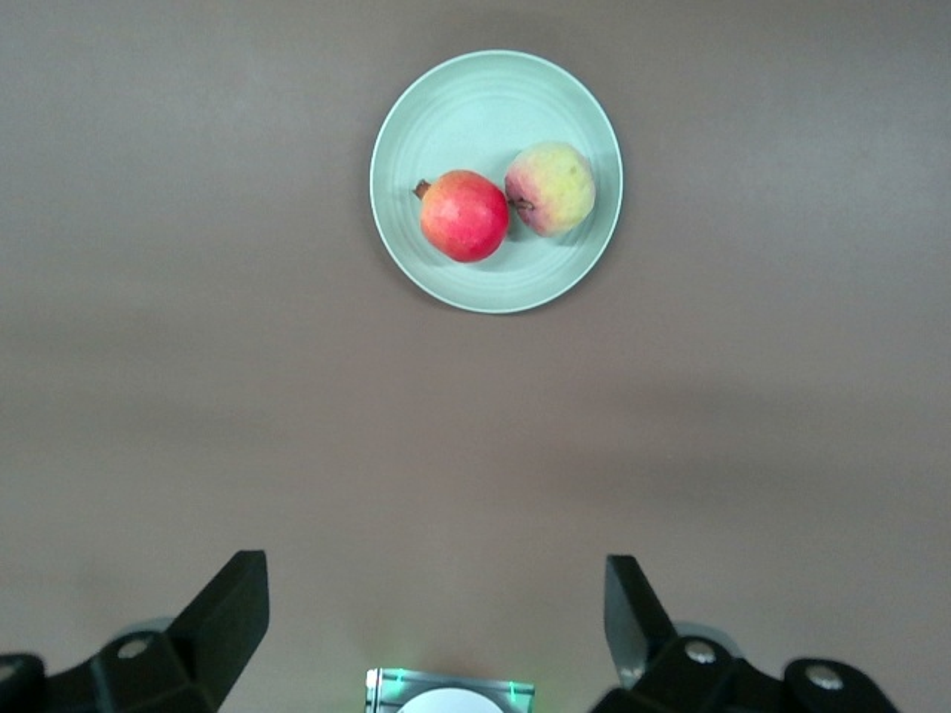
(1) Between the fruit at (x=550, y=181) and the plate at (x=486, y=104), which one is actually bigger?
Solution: The plate.
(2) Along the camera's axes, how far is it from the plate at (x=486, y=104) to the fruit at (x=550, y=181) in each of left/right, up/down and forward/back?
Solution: Right: 2.0 inches; down: 3.4 inches; back: 2.0 inches.
